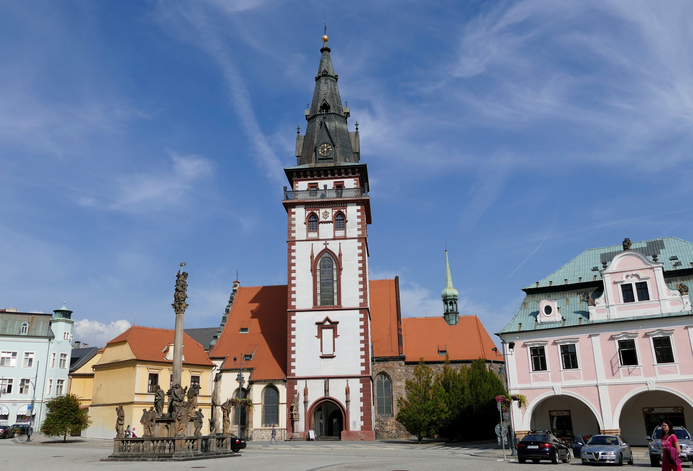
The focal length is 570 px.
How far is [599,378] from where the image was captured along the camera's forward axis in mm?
30781

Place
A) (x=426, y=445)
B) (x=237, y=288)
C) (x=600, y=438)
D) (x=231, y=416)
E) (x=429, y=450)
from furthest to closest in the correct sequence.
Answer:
(x=237, y=288) > (x=231, y=416) > (x=426, y=445) > (x=429, y=450) > (x=600, y=438)

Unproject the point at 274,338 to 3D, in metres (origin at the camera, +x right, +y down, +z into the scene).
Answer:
(-5.97, 8.56, 46.97)

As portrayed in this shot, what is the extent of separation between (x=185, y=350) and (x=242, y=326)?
16.6ft

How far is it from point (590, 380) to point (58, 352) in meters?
52.6

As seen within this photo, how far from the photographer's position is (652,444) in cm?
2134

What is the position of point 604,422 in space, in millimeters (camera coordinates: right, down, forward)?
(13757, 9998, 30203)

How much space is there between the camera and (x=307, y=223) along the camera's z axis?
4506 cm

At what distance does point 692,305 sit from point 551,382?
27.3 feet

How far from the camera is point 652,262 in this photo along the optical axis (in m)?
30.9

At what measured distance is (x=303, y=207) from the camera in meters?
45.4

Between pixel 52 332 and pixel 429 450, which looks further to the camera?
pixel 52 332

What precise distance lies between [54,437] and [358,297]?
28.4 metres

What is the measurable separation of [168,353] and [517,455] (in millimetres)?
31526

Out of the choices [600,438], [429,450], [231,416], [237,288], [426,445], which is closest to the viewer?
[600,438]

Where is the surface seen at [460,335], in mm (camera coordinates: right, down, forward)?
(10412, 9120, 51562)

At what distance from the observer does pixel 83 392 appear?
188 ft

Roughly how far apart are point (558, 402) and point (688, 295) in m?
9.44

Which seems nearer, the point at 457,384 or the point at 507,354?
the point at 507,354

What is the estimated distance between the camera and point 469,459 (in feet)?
78.2

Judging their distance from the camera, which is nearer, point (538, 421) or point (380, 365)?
point (538, 421)

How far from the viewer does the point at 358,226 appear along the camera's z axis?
4441 centimetres

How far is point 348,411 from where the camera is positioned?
134 ft
